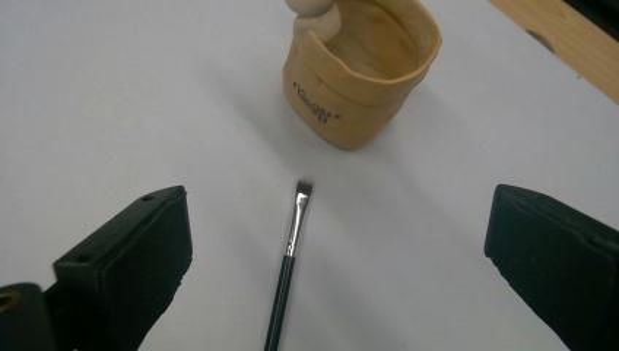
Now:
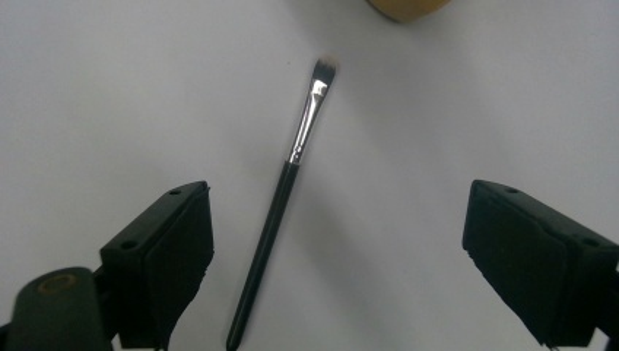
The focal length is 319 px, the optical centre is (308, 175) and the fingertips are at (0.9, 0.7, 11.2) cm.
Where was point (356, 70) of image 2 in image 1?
[328, 183]
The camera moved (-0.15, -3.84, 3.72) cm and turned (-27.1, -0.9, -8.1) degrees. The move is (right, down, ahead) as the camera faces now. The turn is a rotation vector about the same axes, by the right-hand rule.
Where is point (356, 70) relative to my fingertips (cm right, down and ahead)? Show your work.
Match in image 1: (328, 183)
Lens distortion: small
Without the rotation = (328, 183) rotated by (27.1, 0.9, 8.1) degrees = (346, 26)
Disparity in y = 26 - 70 = -44 px
Pixels from centre = 26 - 175 = -149 px
Depth = (focal length · move down - pixels from centre · move ahead) / disparity = (319 · (-3.84) - (-149) · 3.72) / (-44) = (-1224.96 - (-554.28)) / (-44) = -670.68 / (-44) = 15.2 cm
Right of the camera = (x - centre x) · depth / focal length = (356 - 308) · 15.2 / 319 = 2.3 cm
Down from the camera = (y - centre y) · depth / focal length = (70 - 175) · 15.2 / 319 = -5.0 cm
From the fingertips = (right, down, depth) - fingertips = (2.3, -5.0, 15.2) - (0.9, 0.7, 11.2) = (1.4, -5.7, 4.0) cm
If I closed now, would that point be between the fingertips? no
